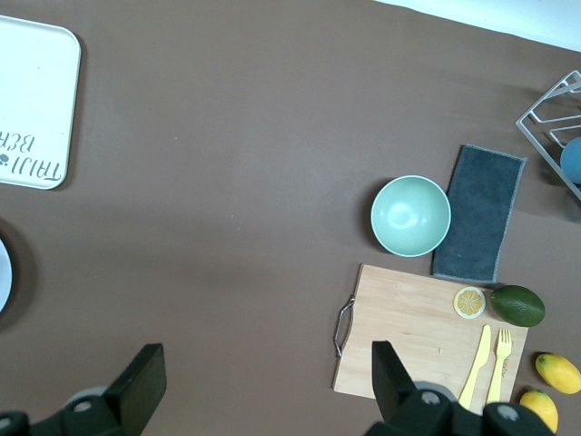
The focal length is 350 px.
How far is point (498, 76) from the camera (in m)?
0.614
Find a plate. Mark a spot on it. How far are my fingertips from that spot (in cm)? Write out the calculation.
Where the fingertips would meet: pixel (269, 347), depth ≈ 16.4 cm
Plate: pixel (41, 54), depth ≈ 57.2 cm
Forward = object depth - fingertip depth = 57.2 - 16.4 = 40.8 cm
Right of the fingertips ≈ -40.2 cm
Down from the fingertips ≈ -33.2 cm
Total distance = √(forward² + right² + down²) = √(40.8² + (-40.2)² + (-33.2)²) = 66.2 cm
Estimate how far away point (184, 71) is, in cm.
58.8
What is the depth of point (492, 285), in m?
0.638
